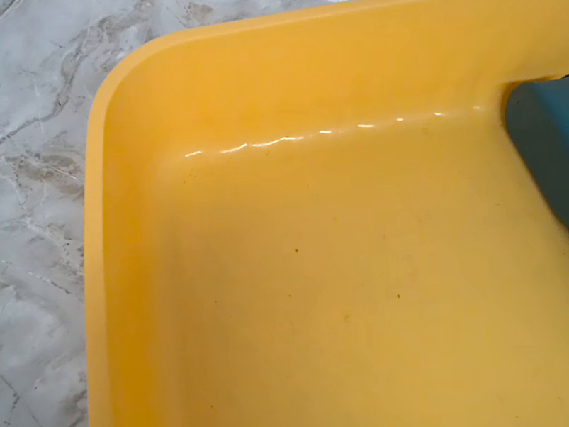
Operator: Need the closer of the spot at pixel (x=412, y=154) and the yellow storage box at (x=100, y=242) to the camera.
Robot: The yellow storage box at (x=100, y=242) is closest.
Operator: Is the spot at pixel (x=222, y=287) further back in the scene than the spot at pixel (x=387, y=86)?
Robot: No
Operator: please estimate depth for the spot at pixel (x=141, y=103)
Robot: Roughly 226 millimeters.
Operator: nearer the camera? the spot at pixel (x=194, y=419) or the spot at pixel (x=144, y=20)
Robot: The nearer one is the spot at pixel (x=194, y=419).
